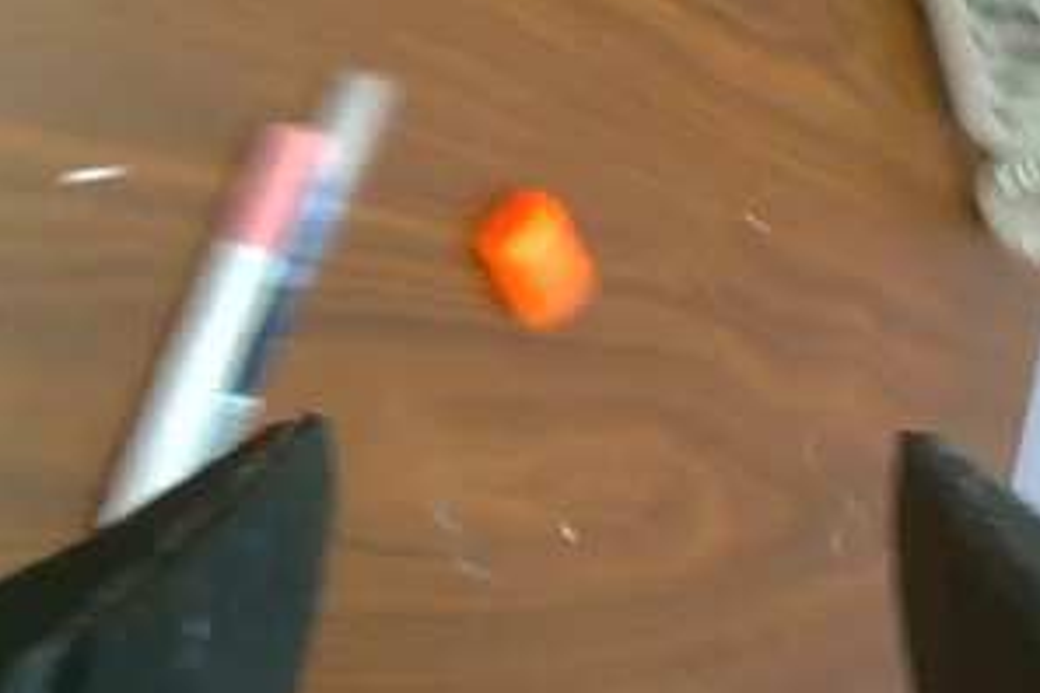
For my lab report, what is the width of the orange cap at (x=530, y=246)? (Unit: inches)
1.1 in

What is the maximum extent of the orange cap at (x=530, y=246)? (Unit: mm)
38 mm

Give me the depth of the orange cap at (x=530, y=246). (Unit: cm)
38.7 cm

